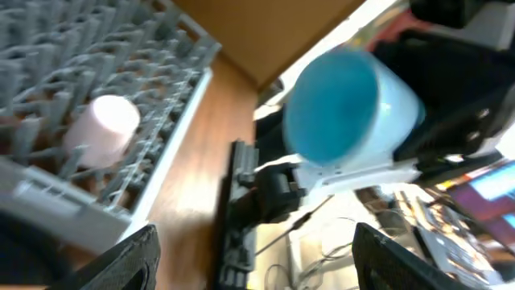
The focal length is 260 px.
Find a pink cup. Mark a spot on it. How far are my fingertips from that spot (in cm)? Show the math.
Where the fingertips would meet: at (255, 238), depth ≈ 9.5 cm
Pink cup: at (105, 128), depth ≈ 31.5 cm
Forward = object depth - fingertip depth = 31.5 - 9.5 = 22.0 cm
Right of the fingertips ≈ -18.5 cm
Down from the fingertips ≈ -5.4 cm
Total distance = √(forward² + right² + down²) = √(22.0² + (-18.5)² + (-5.4)²) = 29.2 cm
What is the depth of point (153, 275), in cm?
9.1
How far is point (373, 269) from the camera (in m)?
0.080
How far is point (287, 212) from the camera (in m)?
0.419
